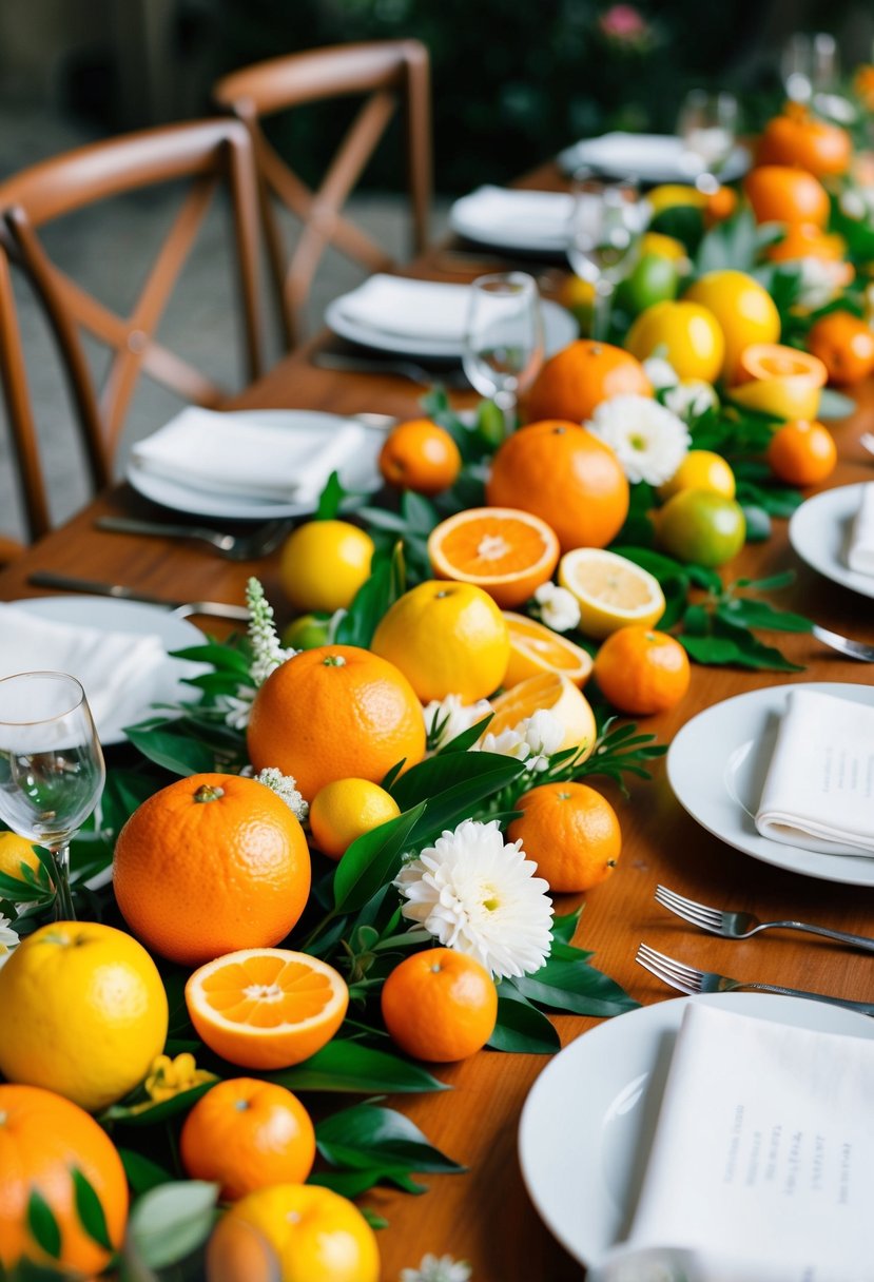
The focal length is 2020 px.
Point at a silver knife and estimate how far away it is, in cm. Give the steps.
Location: (136, 595)
Endpoints: (31, 577), (246, 616)
Apparent size = √((246 − 31)² + (616 − 577)²) = 219 px
Real size ≈ 18.3 cm
Distance from the camera = focal length × real size ÷ apparent size = 2020 × 18.3 ÷ 219 = 168.8 cm
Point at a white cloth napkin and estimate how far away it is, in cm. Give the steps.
Location: (248, 454)
Endpoints: (132, 451), (348, 457)
Apparent size = √((348 − 132)² + (457 − 451)²) = 216 px
Real size ≈ 19.5 cm
Distance from the camera = focal length × real size ÷ apparent size = 2020 × 19.5 ÷ 216 = 182.4 cm
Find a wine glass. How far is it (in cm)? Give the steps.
Location: (504, 338)
Endpoints: (504, 433), (505, 272)
Apparent size = √((505 − 504)² + (433 − 272)²) = 161 px
Real size ≈ 14.2 cm
Distance from the camera = focal length × real size ÷ apparent size = 2020 × 14.2 ÷ 161 = 178.2 cm
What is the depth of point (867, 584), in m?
1.618
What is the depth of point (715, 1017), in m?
1.215
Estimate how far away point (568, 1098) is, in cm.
118.7
